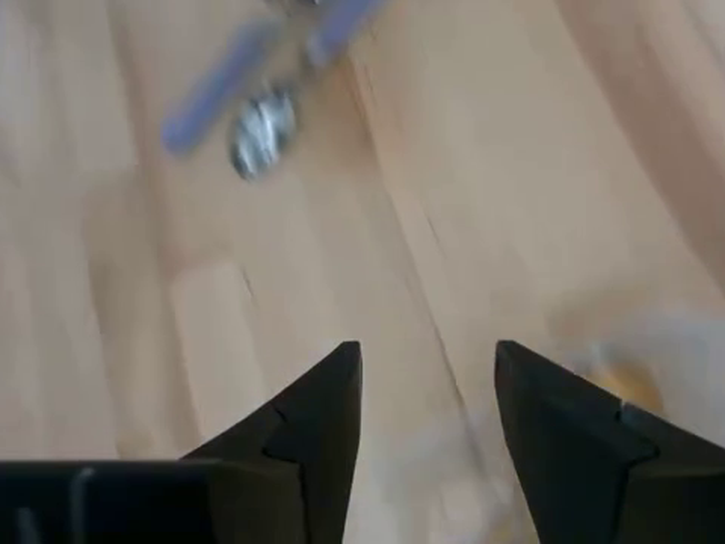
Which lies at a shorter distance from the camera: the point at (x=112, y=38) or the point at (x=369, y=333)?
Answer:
The point at (x=369, y=333)
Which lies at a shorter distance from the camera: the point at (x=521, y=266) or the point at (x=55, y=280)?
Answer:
The point at (x=521, y=266)
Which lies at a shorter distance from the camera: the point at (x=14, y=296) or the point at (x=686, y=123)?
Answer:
The point at (x=686, y=123)
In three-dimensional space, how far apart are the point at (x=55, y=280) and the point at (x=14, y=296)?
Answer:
3.3 cm
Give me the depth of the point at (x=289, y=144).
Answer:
27.5 cm
